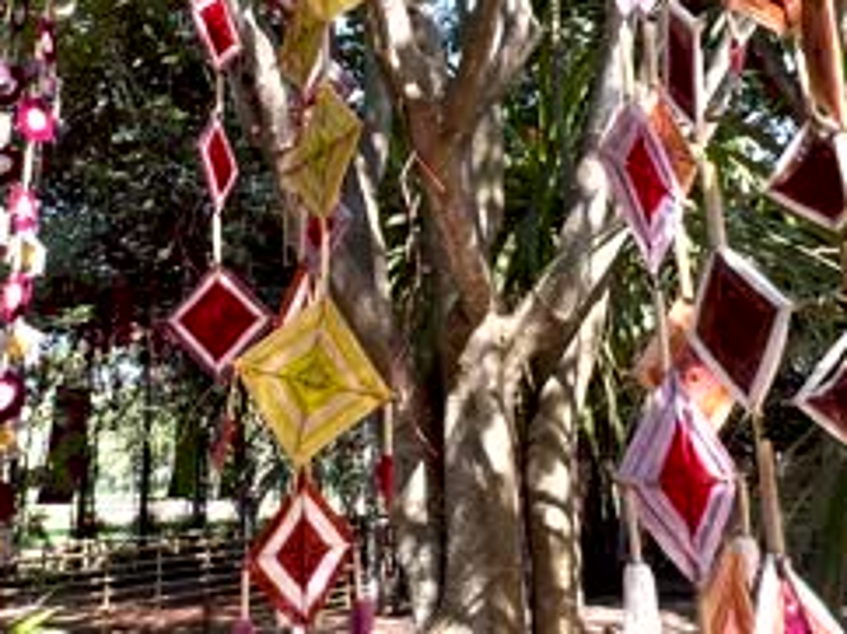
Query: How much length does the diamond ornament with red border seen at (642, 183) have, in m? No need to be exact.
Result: 0.2
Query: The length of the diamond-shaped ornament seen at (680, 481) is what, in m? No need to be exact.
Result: 0.2
